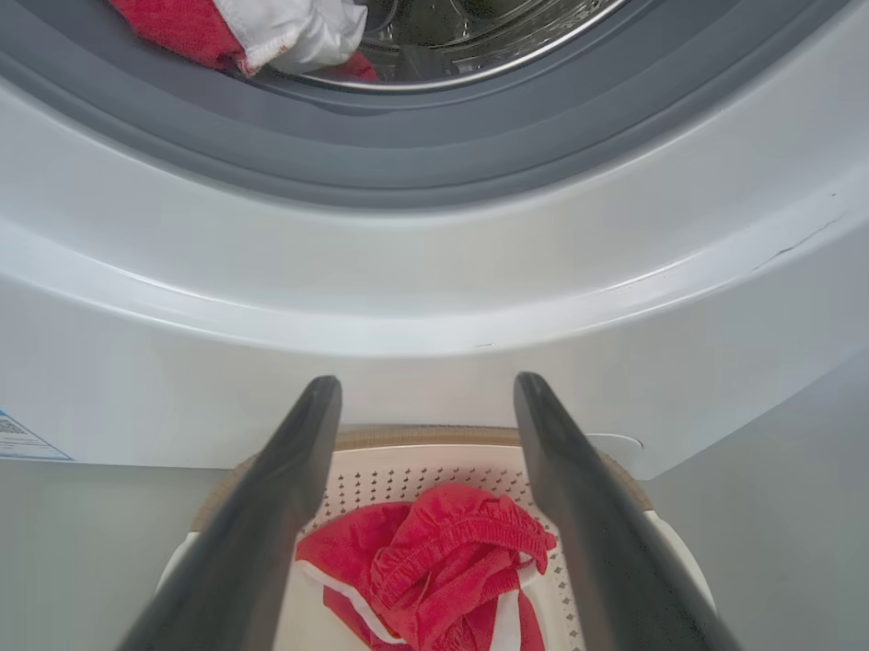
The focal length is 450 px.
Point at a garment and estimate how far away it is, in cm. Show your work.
Location: (236, 30)
Edge pixels: (141, 36), (361, 36)
Size in pixels = 361 - 141 = 220 px
Physical size: about 9.3 cm
Depth = focal length * physical size / size in pixels = 450 * 9.3 / 220 = 19.0 cm
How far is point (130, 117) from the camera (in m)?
0.155
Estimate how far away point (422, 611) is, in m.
0.274
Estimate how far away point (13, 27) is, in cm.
13.0
